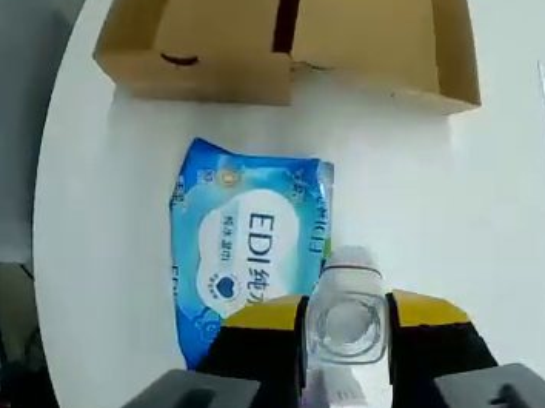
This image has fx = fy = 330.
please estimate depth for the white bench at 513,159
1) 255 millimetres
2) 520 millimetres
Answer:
1) 255 millimetres
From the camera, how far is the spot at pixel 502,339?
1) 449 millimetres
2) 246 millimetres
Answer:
2) 246 millimetres
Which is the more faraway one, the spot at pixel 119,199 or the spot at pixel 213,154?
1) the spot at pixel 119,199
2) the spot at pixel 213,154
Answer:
1) the spot at pixel 119,199
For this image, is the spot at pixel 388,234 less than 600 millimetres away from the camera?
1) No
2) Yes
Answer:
2) Yes
